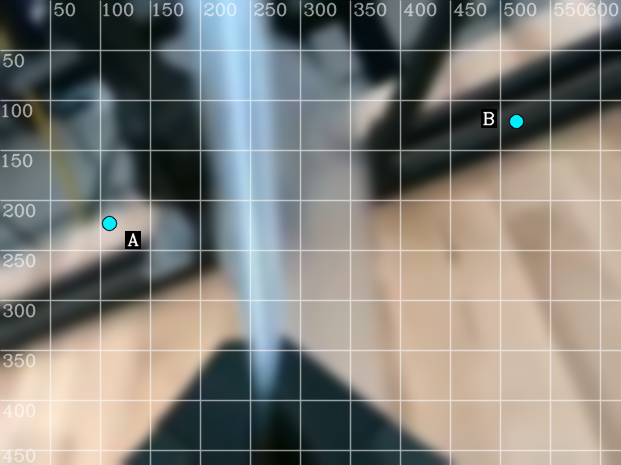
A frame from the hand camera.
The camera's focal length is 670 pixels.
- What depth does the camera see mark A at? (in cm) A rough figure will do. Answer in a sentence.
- Mark A lies at roughly 77 centimetres from the camera.
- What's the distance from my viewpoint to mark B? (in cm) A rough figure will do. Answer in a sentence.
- Relative to the camera, mark B sits at a depth of 55 centimetres.
